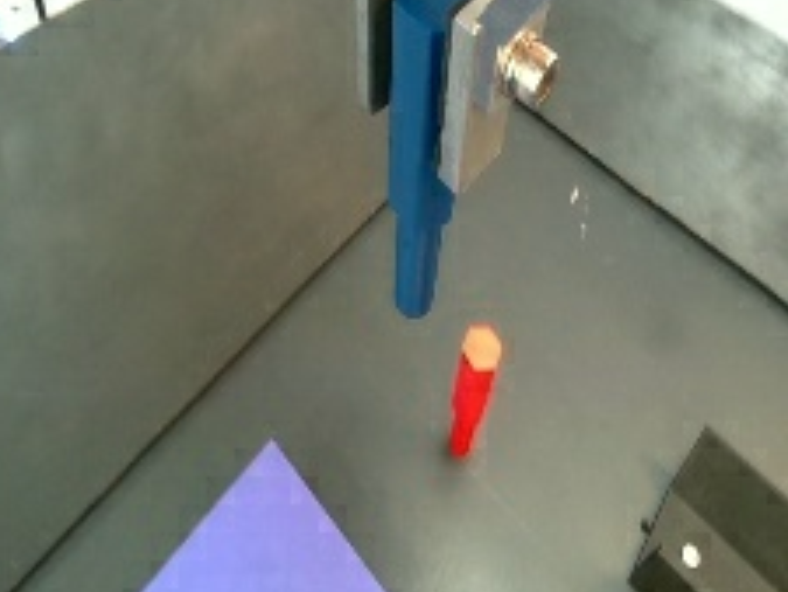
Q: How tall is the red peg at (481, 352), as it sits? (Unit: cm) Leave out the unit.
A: 10.1
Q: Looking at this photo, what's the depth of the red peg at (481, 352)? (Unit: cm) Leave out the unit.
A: 30.5
